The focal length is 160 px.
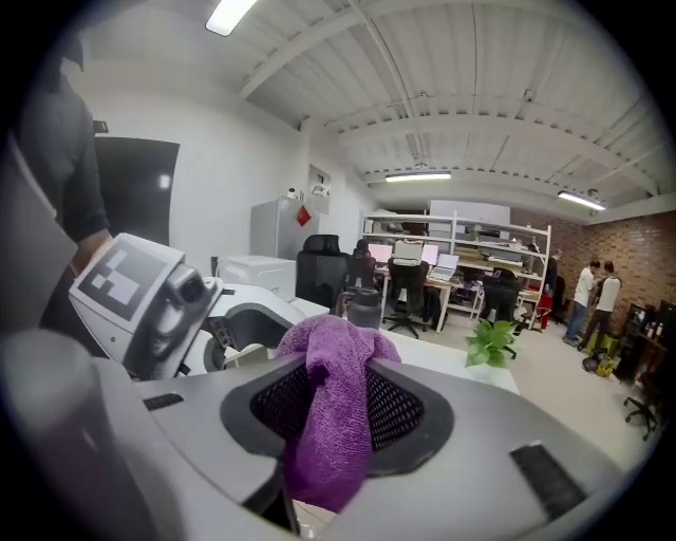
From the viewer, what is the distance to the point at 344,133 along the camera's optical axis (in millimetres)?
2016

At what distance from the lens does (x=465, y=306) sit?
2.66m

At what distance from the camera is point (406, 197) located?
3487mm

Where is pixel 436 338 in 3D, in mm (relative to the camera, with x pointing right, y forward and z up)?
(1363, 1940, -911)

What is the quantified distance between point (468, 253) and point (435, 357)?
291.4cm

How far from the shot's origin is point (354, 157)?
9.162 feet

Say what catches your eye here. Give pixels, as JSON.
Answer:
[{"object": "purple cloth", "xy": [330, 417]}]

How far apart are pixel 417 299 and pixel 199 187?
100.92 inches

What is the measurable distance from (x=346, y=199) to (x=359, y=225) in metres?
0.76

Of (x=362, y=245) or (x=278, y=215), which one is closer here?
(x=278, y=215)

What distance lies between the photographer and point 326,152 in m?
2.02

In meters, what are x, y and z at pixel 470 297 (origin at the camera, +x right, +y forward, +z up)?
(2.805, 2.829, -0.512)

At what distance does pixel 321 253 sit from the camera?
4.338 feet

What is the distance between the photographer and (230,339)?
0.12 metres

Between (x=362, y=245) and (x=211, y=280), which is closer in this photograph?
(x=211, y=280)

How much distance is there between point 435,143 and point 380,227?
2.01 meters

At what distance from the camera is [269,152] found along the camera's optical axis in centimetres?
151.9
